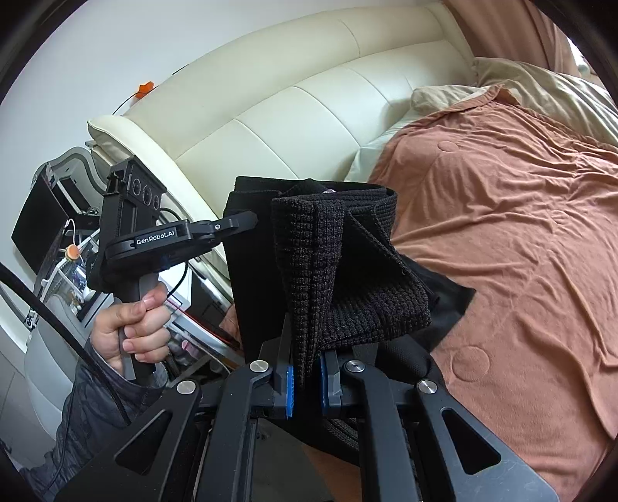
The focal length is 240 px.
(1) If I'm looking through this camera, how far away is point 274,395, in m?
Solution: 0.070
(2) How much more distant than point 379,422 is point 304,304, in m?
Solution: 0.032
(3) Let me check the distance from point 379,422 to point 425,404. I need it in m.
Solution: 0.017
